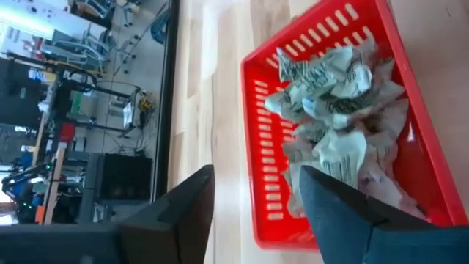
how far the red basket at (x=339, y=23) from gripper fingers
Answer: 128 mm.
